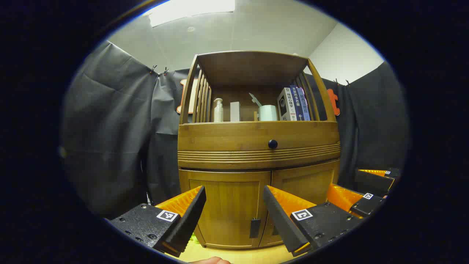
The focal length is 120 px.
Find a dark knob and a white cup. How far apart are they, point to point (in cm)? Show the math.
Dark knob: pixel (272, 143), depth ≈ 29.5 cm
White cup: pixel (268, 110), depth ≈ 46.6 cm
Gap across the image ≈ 14.4 cm
Depth gap = 46.6 − 29.5 = 17.1 cm
Total distance = √(gap across the image² + depth gap²) = √(14.4² + 17.1²) = 22.4 cm
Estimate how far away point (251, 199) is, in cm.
28.9
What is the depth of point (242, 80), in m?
0.667
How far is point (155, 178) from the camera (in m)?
0.570
